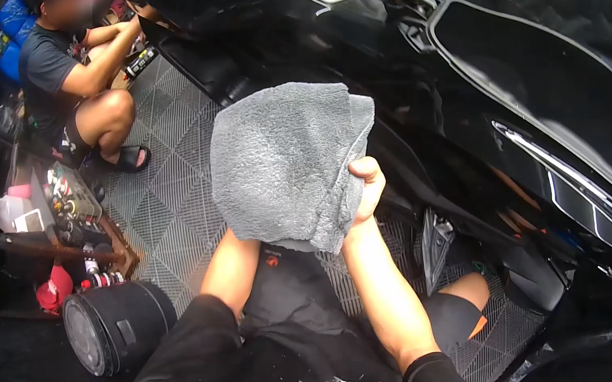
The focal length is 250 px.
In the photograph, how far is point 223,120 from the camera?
0.297 meters

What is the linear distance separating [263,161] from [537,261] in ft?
1.834

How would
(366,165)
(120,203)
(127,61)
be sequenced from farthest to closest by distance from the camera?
(127,61)
(120,203)
(366,165)

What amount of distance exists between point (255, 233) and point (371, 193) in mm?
156

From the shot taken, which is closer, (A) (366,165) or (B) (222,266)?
(A) (366,165)

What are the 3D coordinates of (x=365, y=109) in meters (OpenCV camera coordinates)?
(0.071, -0.098, 0.281)

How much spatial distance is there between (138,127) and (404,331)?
130.7 cm

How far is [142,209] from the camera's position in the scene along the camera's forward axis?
90.5cm

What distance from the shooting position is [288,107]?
26.4cm

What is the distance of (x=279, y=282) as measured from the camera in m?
0.497

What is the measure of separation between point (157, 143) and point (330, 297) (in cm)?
97.2

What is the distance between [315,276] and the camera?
53.8cm

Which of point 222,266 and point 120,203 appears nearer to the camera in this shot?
point 222,266

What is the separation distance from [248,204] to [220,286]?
174mm

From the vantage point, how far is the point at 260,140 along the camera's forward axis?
275mm

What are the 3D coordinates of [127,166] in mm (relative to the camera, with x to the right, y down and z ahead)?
(-824, -97, 921)

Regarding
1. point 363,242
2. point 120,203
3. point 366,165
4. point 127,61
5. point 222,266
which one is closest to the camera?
point 366,165

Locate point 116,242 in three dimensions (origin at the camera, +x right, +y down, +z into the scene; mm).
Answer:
(-818, 235, 820)

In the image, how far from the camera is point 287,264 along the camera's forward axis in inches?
20.36

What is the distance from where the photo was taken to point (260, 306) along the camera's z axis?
47.5 centimetres

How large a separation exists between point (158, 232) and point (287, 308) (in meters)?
0.693

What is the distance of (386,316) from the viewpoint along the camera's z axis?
1.042ft
